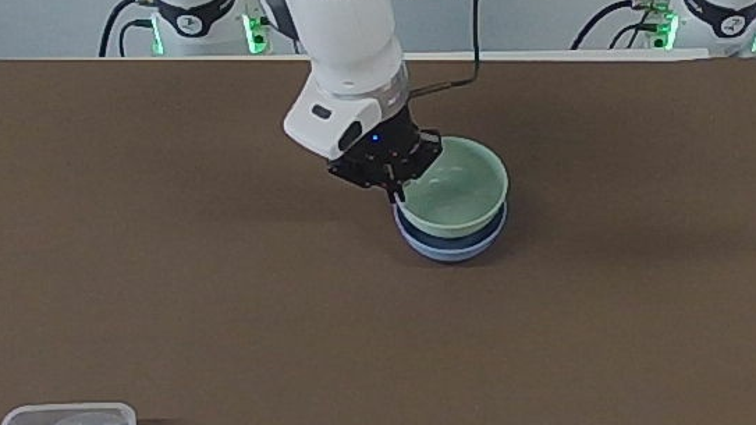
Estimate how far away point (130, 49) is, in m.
1.44
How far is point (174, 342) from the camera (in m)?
0.97
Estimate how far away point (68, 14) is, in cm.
191.9
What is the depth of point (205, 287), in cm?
101.8
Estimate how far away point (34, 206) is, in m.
1.08
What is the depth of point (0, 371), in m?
0.95
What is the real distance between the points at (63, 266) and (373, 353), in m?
0.39
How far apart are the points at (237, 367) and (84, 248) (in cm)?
26.3
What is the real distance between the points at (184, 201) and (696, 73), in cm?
73.8
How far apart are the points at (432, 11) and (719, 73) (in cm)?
88.6
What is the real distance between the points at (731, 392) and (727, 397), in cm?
0.9
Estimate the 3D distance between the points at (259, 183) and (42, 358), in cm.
32.8
